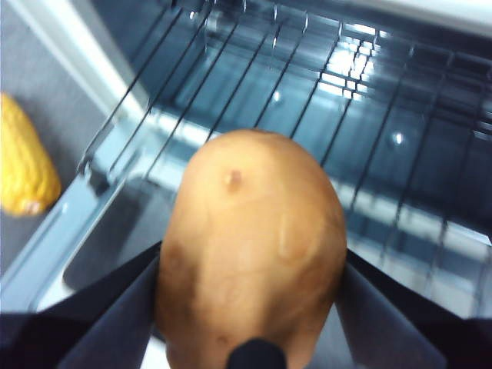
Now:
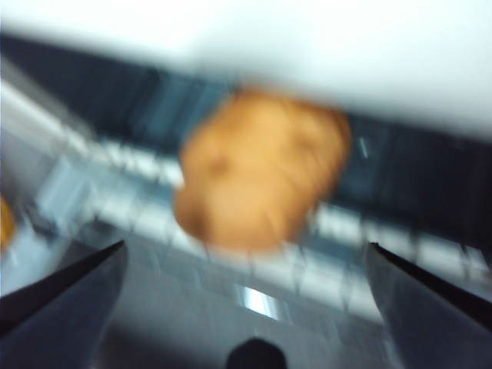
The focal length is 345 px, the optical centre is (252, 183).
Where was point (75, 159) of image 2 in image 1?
[128, 121]
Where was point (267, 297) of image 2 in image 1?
hidden
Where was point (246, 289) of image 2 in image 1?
hidden
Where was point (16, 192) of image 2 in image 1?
[59, 153]
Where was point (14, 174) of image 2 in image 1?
[58, 136]
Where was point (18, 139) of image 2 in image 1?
[63, 105]
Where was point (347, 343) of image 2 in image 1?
hidden
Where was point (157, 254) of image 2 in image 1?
hidden
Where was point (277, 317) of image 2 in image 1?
hidden
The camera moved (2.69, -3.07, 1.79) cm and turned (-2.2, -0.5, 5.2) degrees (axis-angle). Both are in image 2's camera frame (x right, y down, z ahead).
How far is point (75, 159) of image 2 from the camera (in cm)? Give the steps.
Match in image 1: (128, 121)
Lens distortion: small
Corrected for the turn = (128, 121) rotated by (2.2, 0.5, -5.2) degrees = (125, 119)
Disparity in x = 125 - 75 = 50 px
Pixels from centre = 125 - 252 = -127 px
Depth = (focal length × move right - pixels from centre × move ahead) / disparity = (345 × 2.69 - (-127) × 1.79) / 50 = (928.05 - (-227.33)) / 50 = 1155.38 / 50 = 23.1 cm
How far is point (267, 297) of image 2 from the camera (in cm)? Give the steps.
Match in image 1: hidden, so can't triangulate
Estimated depth ≈ 23.7 cm
